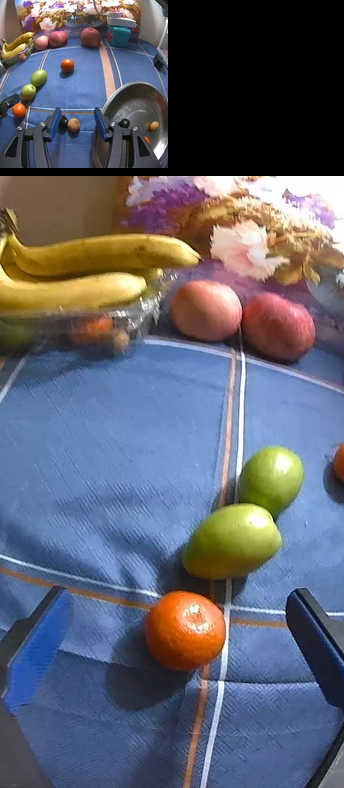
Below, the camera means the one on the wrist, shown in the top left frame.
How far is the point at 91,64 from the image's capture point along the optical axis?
8.71 inches

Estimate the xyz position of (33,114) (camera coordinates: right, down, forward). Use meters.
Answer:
(-0.121, 0.072, 0.151)

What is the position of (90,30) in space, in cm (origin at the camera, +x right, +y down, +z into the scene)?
(2.7, -17.9, 22.3)

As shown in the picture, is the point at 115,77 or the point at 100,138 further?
the point at 115,77

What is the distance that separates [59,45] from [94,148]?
0.326 m

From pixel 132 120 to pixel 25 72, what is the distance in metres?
0.349

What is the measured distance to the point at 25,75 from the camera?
217 millimetres

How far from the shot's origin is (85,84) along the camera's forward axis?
188 millimetres

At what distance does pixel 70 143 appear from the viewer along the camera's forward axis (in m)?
0.122

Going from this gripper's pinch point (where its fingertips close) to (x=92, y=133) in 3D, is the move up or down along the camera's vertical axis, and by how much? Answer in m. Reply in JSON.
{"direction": "down", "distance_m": 0.051}

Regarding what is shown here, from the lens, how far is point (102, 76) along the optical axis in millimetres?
199

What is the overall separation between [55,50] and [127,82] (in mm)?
268

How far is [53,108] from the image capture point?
16.1 cm

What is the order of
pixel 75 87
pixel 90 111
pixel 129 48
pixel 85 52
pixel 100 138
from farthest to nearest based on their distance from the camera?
pixel 129 48, pixel 85 52, pixel 75 87, pixel 90 111, pixel 100 138

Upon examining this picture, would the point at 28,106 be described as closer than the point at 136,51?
Yes

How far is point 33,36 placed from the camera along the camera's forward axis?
0.756 feet

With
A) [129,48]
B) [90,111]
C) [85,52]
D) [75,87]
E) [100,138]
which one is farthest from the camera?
[129,48]

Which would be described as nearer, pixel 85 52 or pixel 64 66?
pixel 64 66

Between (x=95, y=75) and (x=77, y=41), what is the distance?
0.190 metres

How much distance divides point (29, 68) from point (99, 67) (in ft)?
0.776

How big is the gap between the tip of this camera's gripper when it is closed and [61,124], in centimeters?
4.3

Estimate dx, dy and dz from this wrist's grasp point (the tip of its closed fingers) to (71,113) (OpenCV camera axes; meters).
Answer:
(-0.015, 0.016, 0.029)

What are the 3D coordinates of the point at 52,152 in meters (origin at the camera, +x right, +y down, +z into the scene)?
(-0.062, 0.143, 0.107)

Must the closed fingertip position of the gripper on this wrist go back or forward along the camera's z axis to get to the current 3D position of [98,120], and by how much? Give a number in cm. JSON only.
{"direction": "back", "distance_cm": 3.8}

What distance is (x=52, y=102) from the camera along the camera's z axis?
0.551ft

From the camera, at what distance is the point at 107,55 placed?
0.243 metres

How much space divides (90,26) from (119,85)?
271 millimetres
